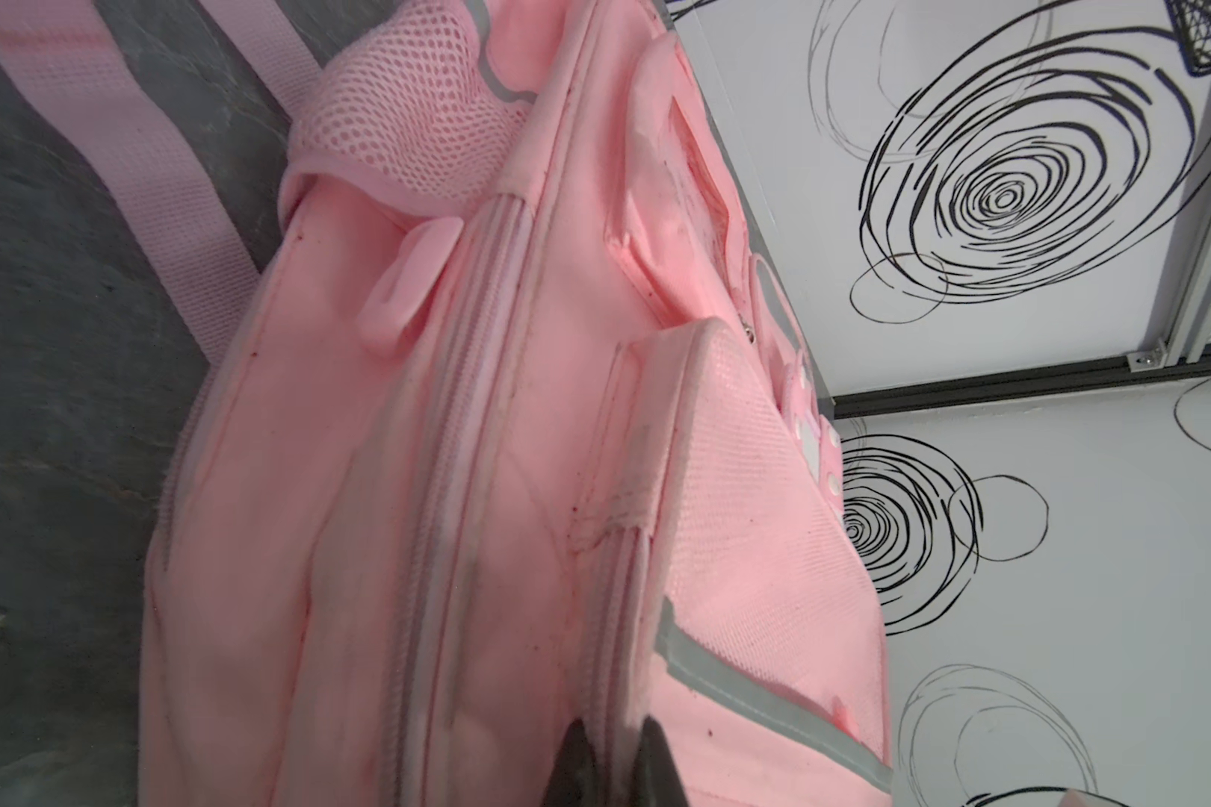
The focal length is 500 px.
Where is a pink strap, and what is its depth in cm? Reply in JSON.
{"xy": [49, 39], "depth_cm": 12.5}
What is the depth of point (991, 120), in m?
0.494
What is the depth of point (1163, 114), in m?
0.460
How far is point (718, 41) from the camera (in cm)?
48.0
